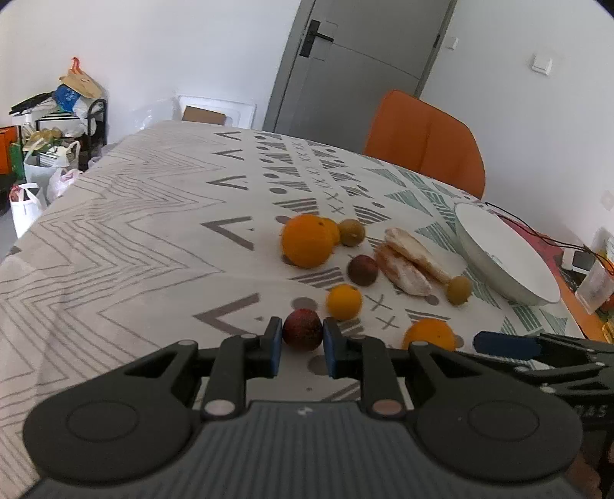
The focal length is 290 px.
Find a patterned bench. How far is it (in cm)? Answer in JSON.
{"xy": [127, 246], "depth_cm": 17.8}
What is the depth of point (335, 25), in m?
1.18
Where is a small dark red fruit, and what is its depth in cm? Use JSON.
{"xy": [302, 329], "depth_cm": 14.1}
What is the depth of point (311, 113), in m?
1.52
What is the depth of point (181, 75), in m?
1.24
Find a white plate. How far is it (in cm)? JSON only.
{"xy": [507, 253], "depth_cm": 36.7}
